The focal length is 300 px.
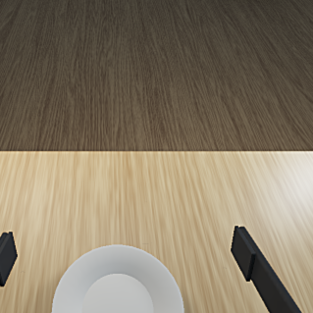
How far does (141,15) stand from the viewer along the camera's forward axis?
8.144 feet

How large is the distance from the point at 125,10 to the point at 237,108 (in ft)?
4.526

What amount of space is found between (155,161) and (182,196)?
84 mm

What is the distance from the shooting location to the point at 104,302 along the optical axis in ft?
1.155

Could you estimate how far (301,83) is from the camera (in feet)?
6.716

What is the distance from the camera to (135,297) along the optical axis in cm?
36.3

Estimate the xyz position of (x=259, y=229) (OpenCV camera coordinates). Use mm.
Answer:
(153, 111, 464)

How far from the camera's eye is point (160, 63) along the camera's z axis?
6.659 feet

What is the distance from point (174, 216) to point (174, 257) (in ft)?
0.220

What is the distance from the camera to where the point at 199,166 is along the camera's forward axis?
53.4cm

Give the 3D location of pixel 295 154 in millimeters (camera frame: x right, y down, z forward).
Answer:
(253, -2, 586)

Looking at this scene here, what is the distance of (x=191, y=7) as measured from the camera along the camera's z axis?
267.4cm

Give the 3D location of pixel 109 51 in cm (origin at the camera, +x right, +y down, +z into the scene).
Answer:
(-32.8, -71.8, 206.0)

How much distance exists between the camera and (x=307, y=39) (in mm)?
2473

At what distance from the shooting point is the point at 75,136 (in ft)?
4.845

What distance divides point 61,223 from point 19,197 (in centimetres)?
8.3
